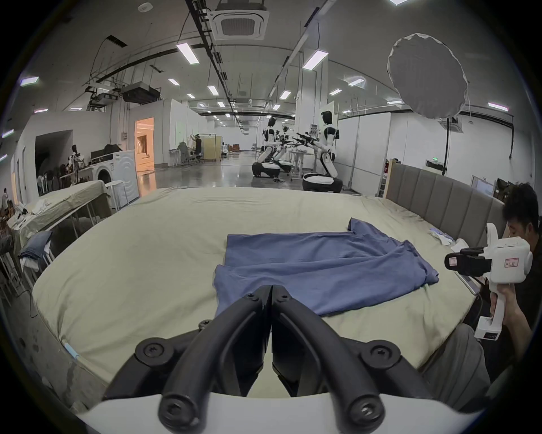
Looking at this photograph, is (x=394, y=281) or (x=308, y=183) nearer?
(x=394, y=281)

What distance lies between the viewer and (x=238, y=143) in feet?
24.796

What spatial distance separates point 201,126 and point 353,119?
287.20 inches

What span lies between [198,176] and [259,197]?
422.0cm

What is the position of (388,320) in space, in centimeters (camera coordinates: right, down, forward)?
(24.1, 21.1, 22.5)

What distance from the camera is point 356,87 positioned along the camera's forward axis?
5.559 meters

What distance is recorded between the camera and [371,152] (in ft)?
8.738

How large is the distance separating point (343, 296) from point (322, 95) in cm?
717.4

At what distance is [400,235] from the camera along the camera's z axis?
578 mm

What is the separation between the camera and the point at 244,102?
7.177 metres

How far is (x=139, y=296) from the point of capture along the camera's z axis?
0.239m

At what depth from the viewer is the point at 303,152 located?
3.813 m

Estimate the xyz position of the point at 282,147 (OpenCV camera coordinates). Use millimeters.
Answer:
(357, -2333, 4950)

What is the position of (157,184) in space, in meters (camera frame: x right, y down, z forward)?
(-3.099, -0.920, 3.594)

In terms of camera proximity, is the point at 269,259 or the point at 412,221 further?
the point at 412,221

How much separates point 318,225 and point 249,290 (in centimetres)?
40.8

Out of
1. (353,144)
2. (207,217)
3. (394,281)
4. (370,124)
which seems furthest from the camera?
(353,144)

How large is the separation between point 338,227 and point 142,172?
773.3 cm

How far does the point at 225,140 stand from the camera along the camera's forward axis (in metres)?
7.454

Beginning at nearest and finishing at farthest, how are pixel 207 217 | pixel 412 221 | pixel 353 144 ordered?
pixel 207 217
pixel 412 221
pixel 353 144

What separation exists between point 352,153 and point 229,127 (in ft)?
21.220

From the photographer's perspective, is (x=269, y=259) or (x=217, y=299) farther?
(x=269, y=259)

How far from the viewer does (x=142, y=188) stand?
3235 millimetres
